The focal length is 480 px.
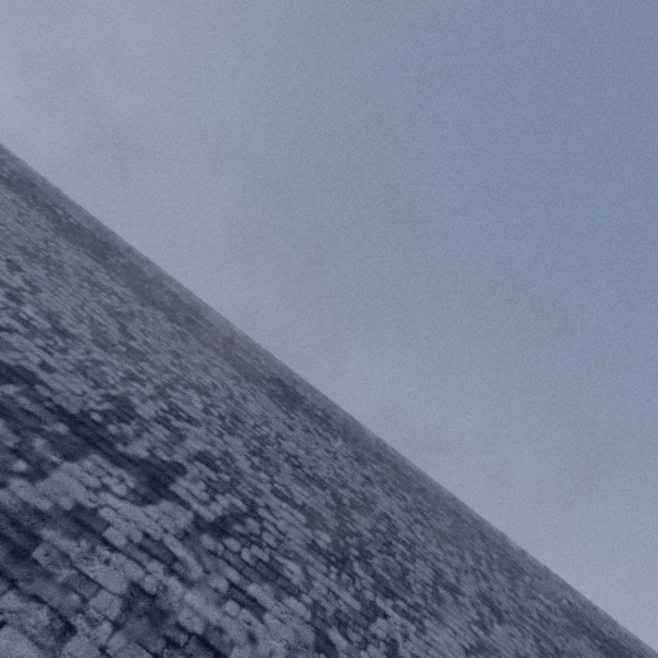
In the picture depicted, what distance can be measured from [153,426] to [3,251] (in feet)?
13.3

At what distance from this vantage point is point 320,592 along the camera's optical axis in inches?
239

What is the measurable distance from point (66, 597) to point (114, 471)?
1499mm

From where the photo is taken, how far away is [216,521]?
19.6 feet

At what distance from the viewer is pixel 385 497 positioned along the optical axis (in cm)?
917

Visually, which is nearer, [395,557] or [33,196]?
[395,557]

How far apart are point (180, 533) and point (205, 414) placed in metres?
2.40

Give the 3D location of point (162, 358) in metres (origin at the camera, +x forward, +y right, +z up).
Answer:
(8.37, -2.72, -0.43)

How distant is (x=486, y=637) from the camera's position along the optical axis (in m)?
7.40

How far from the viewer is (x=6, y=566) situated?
4.21m

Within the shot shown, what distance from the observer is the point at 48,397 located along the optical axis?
599 cm

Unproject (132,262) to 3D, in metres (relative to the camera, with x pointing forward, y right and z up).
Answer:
(10.65, -4.18, 1.49)

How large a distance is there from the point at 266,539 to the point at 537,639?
5.31 m

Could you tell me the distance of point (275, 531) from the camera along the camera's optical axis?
6.48 meters

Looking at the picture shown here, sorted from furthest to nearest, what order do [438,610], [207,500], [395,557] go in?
[395,557] > [438,610] > [207,500]

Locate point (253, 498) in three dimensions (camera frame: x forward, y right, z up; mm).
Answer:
(6754, -949, -2186)

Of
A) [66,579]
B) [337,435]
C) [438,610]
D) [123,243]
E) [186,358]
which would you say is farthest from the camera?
[123,243]

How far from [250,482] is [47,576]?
2932mm

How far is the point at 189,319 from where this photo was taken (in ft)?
34.0

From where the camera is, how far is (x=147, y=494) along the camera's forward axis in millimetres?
5680

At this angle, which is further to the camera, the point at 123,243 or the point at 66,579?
the point at 123,243

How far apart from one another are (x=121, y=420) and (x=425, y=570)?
509cm

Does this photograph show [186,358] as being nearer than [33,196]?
Yes
